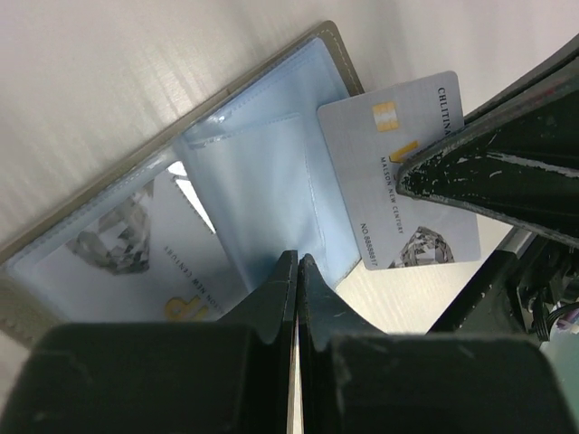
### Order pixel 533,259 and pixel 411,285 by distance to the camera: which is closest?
Pixel 411,285

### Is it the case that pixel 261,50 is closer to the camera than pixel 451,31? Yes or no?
Yes

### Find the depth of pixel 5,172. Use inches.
3.9 inches

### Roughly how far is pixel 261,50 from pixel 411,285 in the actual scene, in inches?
6.1 inches

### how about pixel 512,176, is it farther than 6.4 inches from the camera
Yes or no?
No

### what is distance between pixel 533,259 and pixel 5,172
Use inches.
13.0 inches

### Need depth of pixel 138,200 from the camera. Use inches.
4.4 inches

